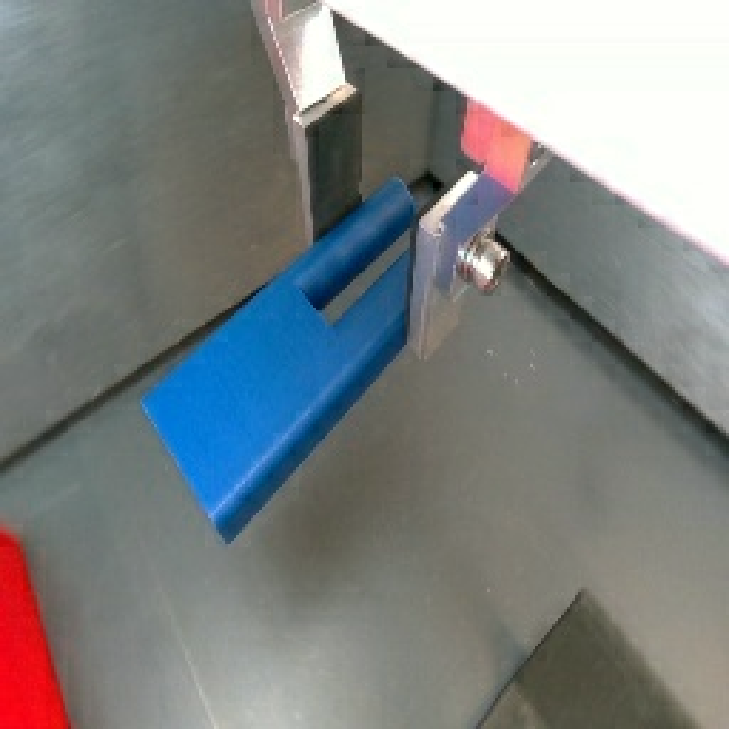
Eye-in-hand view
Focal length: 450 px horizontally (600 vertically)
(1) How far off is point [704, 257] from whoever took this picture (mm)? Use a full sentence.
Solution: The estimated depth of point [704, 257] from the camera is 230 millimetres.
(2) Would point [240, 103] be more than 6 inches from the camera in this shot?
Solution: Yes.
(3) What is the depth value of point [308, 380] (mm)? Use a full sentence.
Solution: Along the camera's viewing axis, point [308, 380] is 122 millimetres out.
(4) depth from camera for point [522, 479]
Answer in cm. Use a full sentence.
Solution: In this image, the depth of point [522, 479] is roughly 22.4 centimetres.
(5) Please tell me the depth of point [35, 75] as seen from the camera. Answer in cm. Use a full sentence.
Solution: The distance from the camera to point [35, 75] is 21.7 centimetres.
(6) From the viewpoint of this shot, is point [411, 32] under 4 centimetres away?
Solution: No.
